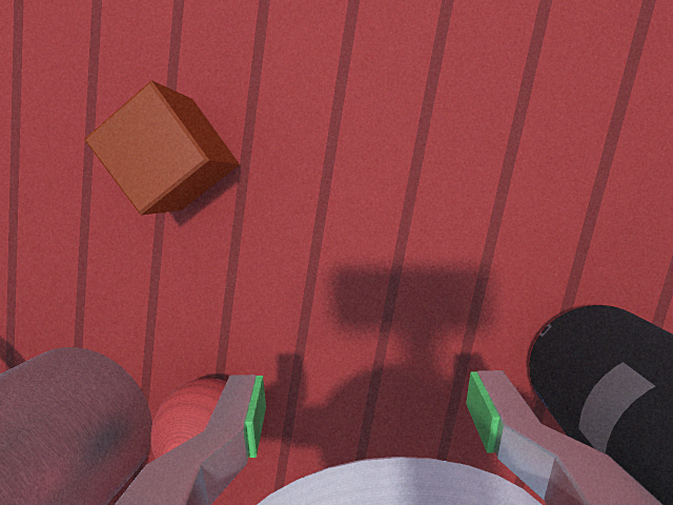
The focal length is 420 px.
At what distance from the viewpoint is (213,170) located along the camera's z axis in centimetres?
16.8

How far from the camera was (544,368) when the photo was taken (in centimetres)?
16.4

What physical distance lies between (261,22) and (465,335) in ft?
0.53

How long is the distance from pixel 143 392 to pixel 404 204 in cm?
15.9

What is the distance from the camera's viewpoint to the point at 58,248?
20.2 centimetres

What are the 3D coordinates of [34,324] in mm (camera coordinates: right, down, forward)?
(-153, 36, 211)

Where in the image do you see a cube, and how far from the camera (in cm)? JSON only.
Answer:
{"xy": [161, 149], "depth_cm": 15.3}

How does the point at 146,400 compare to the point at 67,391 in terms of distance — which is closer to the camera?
the point at 67,391

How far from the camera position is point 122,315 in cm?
20.4

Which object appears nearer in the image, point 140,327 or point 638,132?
point 638,132

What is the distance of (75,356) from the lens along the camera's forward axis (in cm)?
20.1

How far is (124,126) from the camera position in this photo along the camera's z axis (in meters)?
0.15

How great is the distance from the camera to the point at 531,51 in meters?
0.17

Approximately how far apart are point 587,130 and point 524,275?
6.3 cm

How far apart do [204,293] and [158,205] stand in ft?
0.17

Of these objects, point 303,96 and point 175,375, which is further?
point 175,375

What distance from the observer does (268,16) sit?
0.573ft

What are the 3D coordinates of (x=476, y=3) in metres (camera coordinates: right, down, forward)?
(0.056, -0.098, 0.165)
